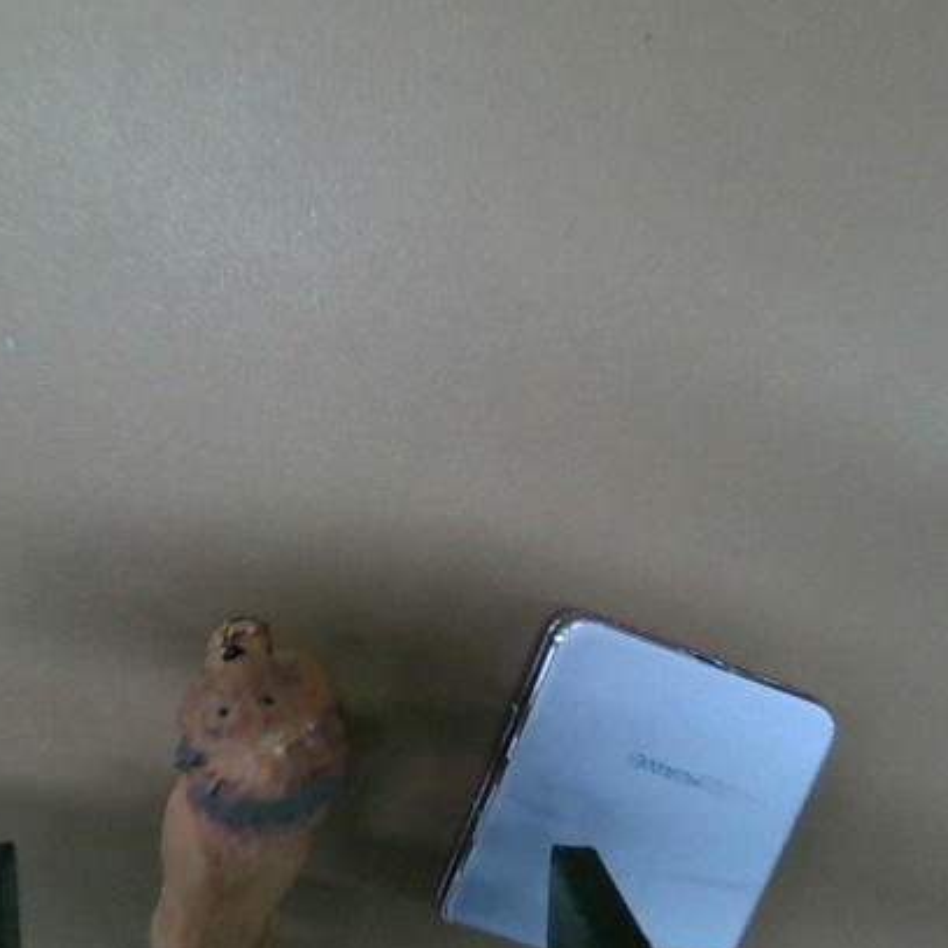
Q1. What's the lateral misalignment of the phone located at (648, 753) relative to the jaws?
A1. right: 8.4 cm

Q2. In the approach direction, what's the distance between the fingertips and the phone located at (648, 753)?
A2. 5.3 cm

